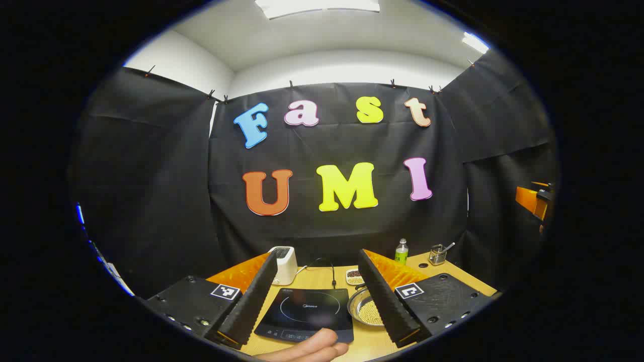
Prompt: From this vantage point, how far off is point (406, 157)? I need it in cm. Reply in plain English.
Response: Estimated at 91.0 cm.

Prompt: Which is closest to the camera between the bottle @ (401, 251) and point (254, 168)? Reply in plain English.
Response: The bottle @ (401, 251).

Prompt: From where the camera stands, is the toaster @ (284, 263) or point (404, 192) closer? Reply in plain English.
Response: The nearer one is the toaster @ (284, 263).

